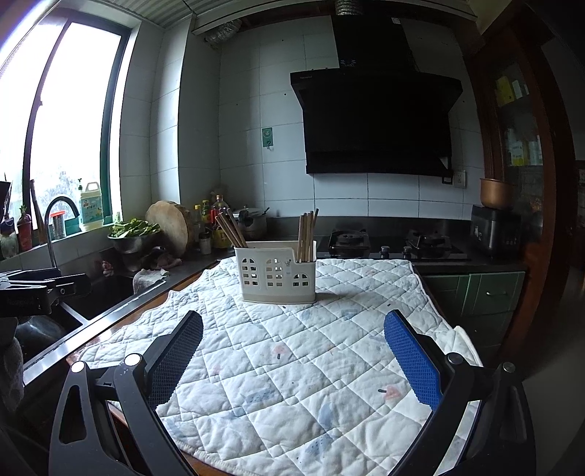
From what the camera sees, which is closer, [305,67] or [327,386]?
[327,386]

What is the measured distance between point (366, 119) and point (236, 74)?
3.259 ft

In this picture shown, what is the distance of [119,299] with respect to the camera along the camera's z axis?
816mm

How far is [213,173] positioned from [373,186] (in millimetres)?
1031

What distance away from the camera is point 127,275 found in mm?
816

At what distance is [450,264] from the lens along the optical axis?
776 mm

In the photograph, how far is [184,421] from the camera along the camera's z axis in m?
0.210

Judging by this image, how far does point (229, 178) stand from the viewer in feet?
4.814

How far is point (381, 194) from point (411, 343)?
1326 mm

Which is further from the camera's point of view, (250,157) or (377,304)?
(250,157)

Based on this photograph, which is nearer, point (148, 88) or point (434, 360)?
point (434, 360)

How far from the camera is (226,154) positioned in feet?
4.673

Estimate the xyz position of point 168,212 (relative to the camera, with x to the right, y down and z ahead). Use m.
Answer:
(-0.591, -0.177, 0.962)

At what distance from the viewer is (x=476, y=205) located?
0.877m

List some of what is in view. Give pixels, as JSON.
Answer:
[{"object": "hob", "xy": [387, 243]}]

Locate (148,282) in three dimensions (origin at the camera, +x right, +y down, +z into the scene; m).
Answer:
(-0.560, 0.129, 0.754)

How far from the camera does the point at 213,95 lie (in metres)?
1.256

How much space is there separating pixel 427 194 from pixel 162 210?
1.492m
